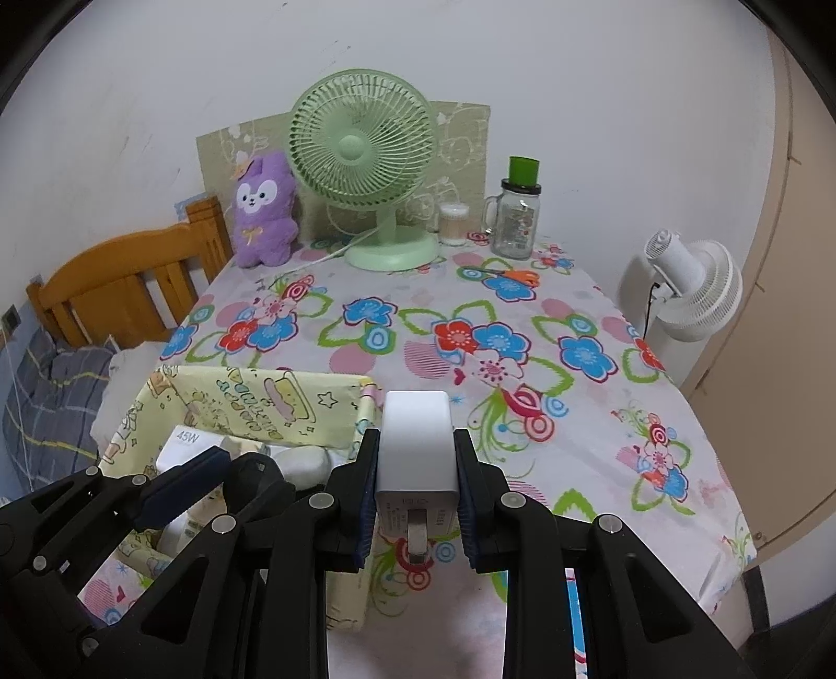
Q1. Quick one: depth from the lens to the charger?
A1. Approximately 89 mm.

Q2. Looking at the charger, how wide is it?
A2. Approximately 25 mm.

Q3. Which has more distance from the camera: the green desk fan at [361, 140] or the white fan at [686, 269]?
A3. The white fan.

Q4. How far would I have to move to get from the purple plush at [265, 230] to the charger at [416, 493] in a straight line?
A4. Approximately 558 mm.

